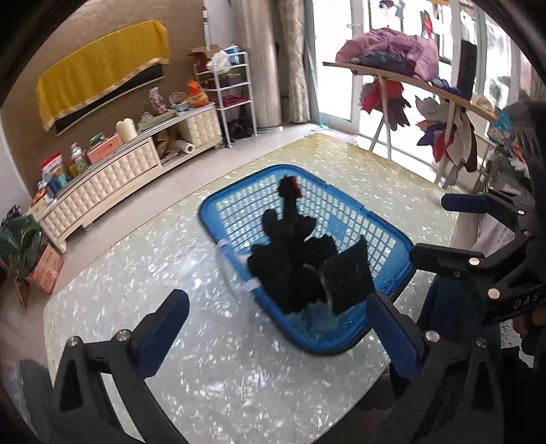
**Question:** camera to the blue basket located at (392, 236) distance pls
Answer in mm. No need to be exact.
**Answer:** 229 mm

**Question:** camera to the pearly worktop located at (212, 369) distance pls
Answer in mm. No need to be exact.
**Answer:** 248 mm

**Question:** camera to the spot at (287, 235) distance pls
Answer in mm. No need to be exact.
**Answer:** 236 mm

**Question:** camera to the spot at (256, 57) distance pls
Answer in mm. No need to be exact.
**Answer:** 1358 mm

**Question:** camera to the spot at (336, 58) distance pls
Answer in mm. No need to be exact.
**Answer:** 605 mm

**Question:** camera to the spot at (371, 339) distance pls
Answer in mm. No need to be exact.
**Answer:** 259 mm

